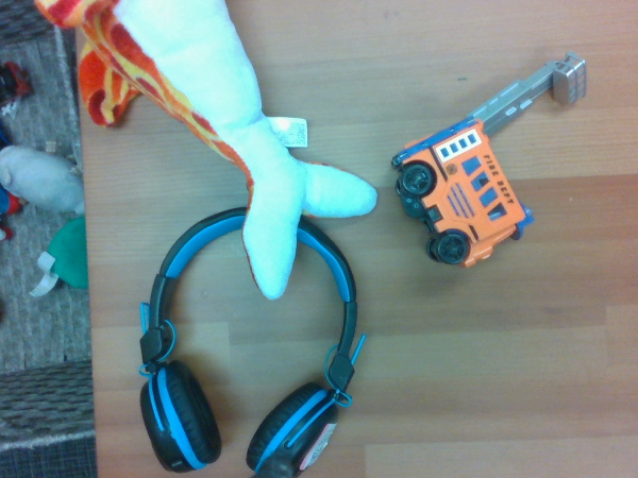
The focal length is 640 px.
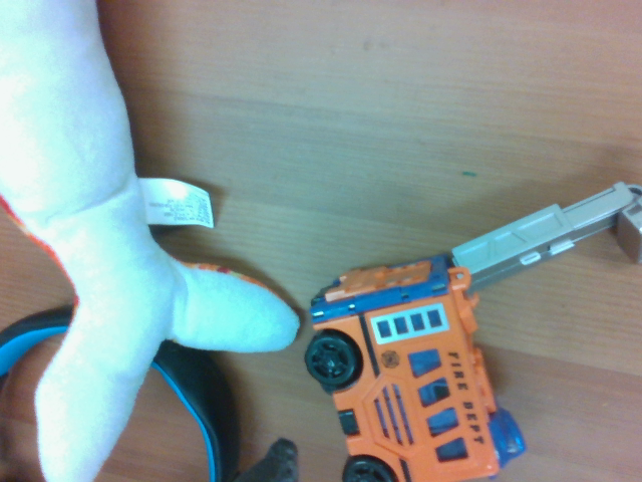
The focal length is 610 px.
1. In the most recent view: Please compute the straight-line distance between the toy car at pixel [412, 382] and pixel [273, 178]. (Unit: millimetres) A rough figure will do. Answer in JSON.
{"estimate_mm": 102}
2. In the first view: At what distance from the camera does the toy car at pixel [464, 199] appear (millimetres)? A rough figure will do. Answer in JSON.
{"estimate_mm": 380}
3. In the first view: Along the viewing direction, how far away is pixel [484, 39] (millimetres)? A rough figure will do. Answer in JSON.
{"estimate_mm": 428}
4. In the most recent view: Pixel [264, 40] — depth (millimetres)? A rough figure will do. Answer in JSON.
{"estimate_mm": 246}
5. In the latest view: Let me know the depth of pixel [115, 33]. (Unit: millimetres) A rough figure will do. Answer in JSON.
{"estimate_mm": 256}
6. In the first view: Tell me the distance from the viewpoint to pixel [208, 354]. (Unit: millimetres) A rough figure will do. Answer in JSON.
{"estimate_mm": 432}
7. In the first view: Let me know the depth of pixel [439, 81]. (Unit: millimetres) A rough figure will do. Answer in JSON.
{"estimate_mm": 429}
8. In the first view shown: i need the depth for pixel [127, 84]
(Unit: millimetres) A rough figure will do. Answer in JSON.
{"estimate_mm": 420}
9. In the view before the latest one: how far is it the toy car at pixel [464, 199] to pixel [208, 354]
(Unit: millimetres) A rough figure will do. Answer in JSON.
{"estimate_mm": 195}
